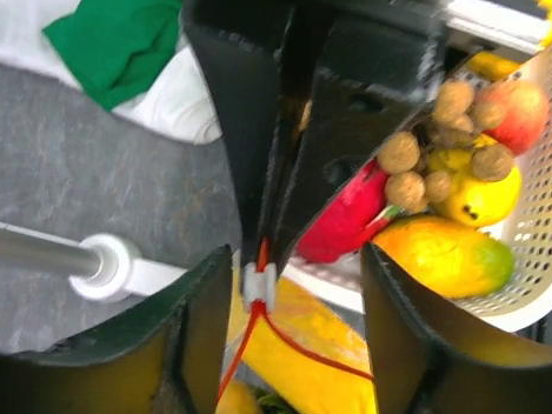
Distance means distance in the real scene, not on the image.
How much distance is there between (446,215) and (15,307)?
388 mm

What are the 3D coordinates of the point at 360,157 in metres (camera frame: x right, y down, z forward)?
(0.021, -0.012, 0.114)

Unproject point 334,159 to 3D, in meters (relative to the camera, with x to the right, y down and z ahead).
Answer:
(0.015, -0.012, 0.118)

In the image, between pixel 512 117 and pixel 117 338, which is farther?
pixel 512 117

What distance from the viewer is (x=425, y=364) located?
7.6 centimetres

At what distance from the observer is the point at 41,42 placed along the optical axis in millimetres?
468

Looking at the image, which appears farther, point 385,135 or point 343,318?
point 343,318

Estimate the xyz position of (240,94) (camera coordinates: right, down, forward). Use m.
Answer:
(-0.008, -0.026, 0.108)

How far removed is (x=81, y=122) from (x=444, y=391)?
0.47 metres

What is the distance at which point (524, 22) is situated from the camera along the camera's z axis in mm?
87

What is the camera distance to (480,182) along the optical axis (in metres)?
0.32

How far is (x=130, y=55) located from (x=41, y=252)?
8.07 inches

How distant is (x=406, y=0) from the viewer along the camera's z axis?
0.08m

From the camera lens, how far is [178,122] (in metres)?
0.43

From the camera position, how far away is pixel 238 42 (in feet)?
0.29

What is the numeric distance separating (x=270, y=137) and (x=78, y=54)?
15.35 inches

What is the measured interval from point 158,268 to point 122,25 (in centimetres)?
22.2

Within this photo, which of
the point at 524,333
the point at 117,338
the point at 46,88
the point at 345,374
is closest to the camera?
the point at 117,338

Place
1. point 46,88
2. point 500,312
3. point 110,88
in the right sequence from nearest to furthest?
point 500,312, point 110,88, point 46,88

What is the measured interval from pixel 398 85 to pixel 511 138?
31.3 cm

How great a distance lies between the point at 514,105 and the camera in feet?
1.13

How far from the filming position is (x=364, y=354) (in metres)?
0.22

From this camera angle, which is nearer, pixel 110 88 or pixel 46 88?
pixel 110 88
